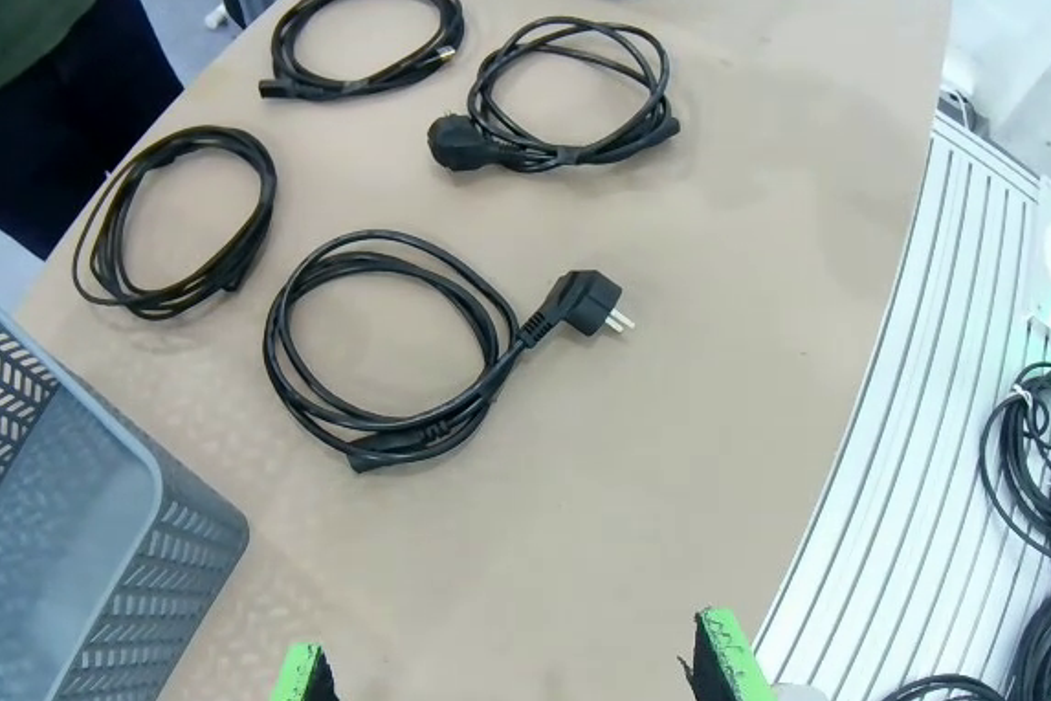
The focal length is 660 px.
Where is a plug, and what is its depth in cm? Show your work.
Pixel: (584, 298)
Edges: (567, 274), (576, 328)
Size in the image = √((576 − 567)² + (328 − 274)²) = 55 px
Real size ≈ 3.4 cm
Distance = focal length × real size ÷ size in the image = 660 × 3.4 ÷ 55 = 40.8 cm
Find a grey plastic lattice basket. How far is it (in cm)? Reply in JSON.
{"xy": [83, 553], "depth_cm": 37.8}
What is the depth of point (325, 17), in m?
0.50
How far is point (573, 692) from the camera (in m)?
0.36
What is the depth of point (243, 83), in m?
0.48
